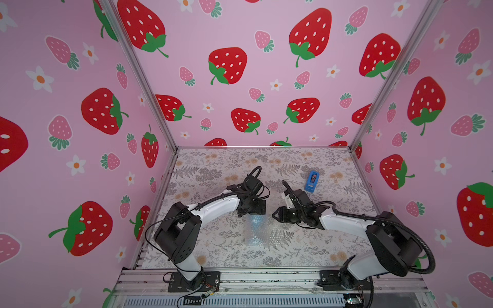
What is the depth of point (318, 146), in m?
1.267
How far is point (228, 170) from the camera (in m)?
1.125
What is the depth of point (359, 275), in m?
0.614
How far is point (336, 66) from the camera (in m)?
0.891
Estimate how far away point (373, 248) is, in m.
0.472
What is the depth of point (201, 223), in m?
0.466
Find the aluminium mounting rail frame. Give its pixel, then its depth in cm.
(140, 283), 76.3 cm
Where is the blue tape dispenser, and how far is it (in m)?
(312, 181), 1.028 m
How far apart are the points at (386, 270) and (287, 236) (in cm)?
44.8
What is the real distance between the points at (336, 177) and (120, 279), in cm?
114.8
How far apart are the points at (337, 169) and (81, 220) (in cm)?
119.4
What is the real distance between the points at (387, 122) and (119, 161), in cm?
126.8
